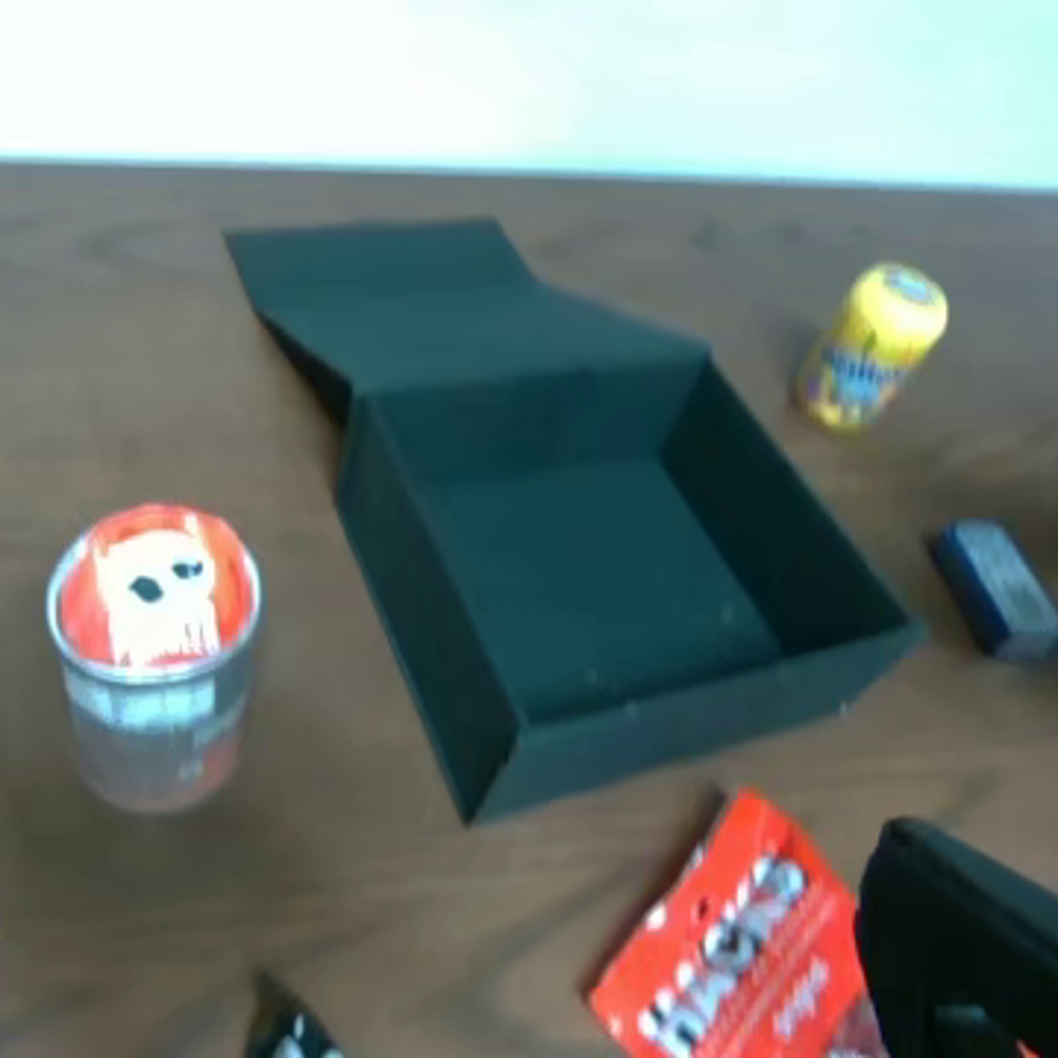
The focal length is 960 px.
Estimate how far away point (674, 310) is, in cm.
66.6
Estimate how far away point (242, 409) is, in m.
0.522
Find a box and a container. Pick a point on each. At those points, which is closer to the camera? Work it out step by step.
Box: pixel (639, 612), depth ≈ 47.9 cm
Container: pixel (157, 598), depth ≈ 32.2 cm
Compare the depths: 32.2 < 47.9
Closer: container
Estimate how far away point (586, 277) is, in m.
0.669
